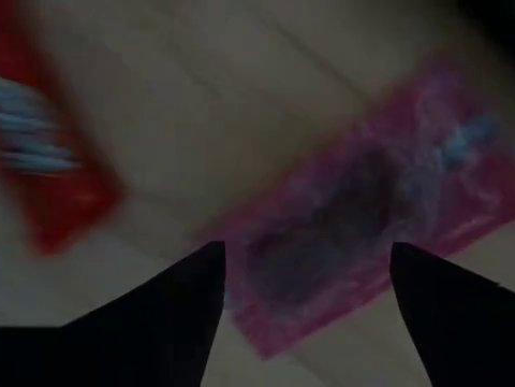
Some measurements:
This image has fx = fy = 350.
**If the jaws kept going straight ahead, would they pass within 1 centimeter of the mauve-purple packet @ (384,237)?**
Nope.

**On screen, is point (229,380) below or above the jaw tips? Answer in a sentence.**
In the shot, point (229,380) is below the jaw tips.

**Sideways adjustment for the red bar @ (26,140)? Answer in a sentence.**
The left-right offset of the red bar @ (26,140) with respect to the end effector is 9.2 centimeters to the left.

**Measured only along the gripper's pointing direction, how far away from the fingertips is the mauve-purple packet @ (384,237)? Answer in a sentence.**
The axial distance from the jaws to the mauve-purple packet @ (384,237) is 1.7 centimeters.

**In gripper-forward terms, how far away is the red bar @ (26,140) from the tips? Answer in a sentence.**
The remaining forward travel before the fingers are even with the red bar @ (26,140) is 1.4 centimeters.

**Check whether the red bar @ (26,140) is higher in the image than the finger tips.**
Yep.

